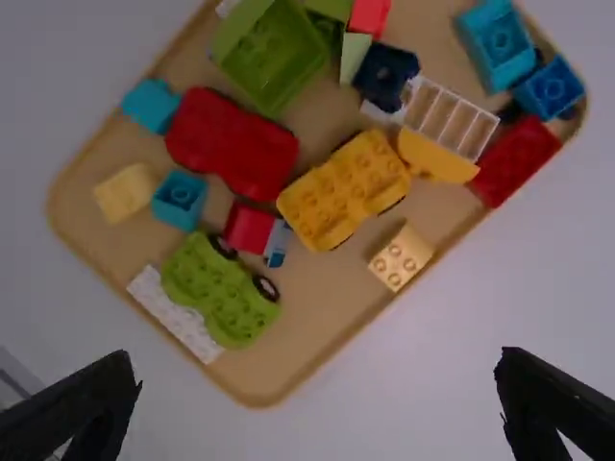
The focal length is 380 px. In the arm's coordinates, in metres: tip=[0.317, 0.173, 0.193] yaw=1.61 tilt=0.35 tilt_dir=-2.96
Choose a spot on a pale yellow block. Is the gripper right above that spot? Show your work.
Pale yellow block: at (401, 257)
Where the gripper would land: (329, 253)
Offset right in the picture ≈ 0.056 m
Offset up in the picture ≈ -0.005 m
Picture right, in the arm's axes = (cos(yaw), sin(yaw)) = (cos(1.61), sin(1.61)) = (-0.039, 0.999)
Picture up, in the arm's axes = (-sin(yaw), cos(yaw)) = (-0.999, -0.039)
Move = offset right × picture right + offset up × picture up = 0.056 × (-0.039, 0.999) + (-0.005) × (-0.999, -0.039) = (0.003, 0.056) m
Target = tip + move = (0.317, 0.173) + (0.003, 0.056) = (0.320, 0.229) m
Distance to move = √(0.003² + 0.056²) = 0.056 m
Lined up (within 0.02 m)? 0.056 ≥ 0.02, so no
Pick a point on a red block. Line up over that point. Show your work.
Red block: at (516, 159)
Where the gripper would land: (329, 253)
Offset right in the picture ≈ 0.138 m
Offset up in the picture ≈ 0.070 m
Picture right, in the arm's axes = (cos(yaw), sin(yaw)) = (cos(1.61), sin(1.61)) = (-0.039, 0.999)
Picture up, in the arm's axes = (-sin(yaw), cos(yaw)) = (-0.999, -0.039)
Move = offset right × picture right + offset up × picture up = 0.138 × (-0.039, 0.999) + 0.070 × (-0.999, -0.039) = (-0.075, 0.135) m
Target = tip + move = (0.317, 0.173) + (-0.075, 0.135) = (0.242, 0.308) m
Distance to move = √((-0.075)² + 0.135²) = 0.154 m
Lined up already (within 0.02 m)? 0.154 ≥ 0.02, so no
